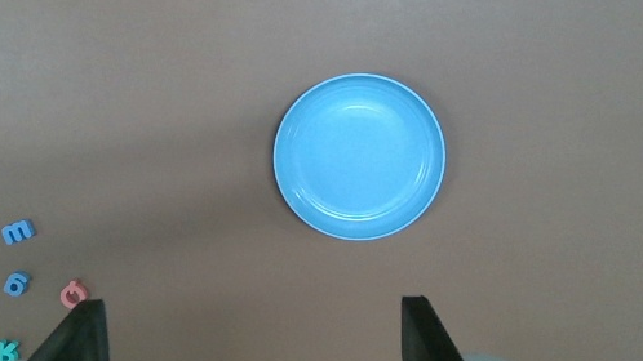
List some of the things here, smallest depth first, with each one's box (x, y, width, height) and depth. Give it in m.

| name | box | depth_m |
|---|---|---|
| blue plate | [274, 73, 171, 167] | 0.598 |
| blue letter | [1, 219, 35, 26] | 0.632 |
| blue letter | [4, 271, 27, 26] | 0.643 |

